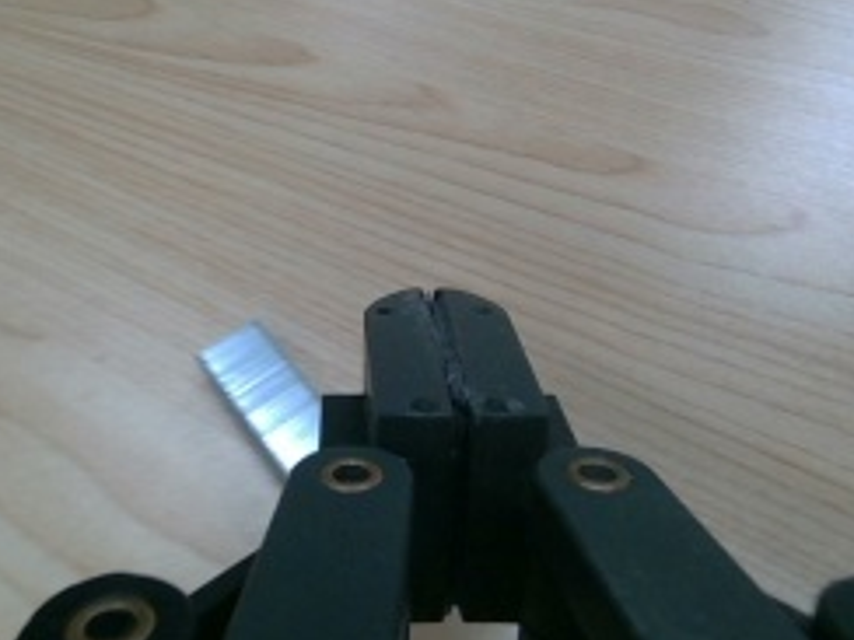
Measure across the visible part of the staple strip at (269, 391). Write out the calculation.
Actual span ≈ 1.2 cm
Endpoints: (240, 414), (296, 372)
Span in pixels = √((296 − 240)² + (414 − 372)²) = 70 px
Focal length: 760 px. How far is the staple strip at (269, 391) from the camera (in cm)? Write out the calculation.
Depth = focal length × actual span ÷ span in pixels = 760 × 1.2 ÷ 70 = 13.0 cm
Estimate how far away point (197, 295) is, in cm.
15.0
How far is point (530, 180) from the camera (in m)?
0.162
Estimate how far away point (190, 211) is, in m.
0.162
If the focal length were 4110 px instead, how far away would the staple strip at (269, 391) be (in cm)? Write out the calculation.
Depth = focal length × actual span ÷ span in pixels = 4110 × 1.2 ÷ 70 = 70.5 cm
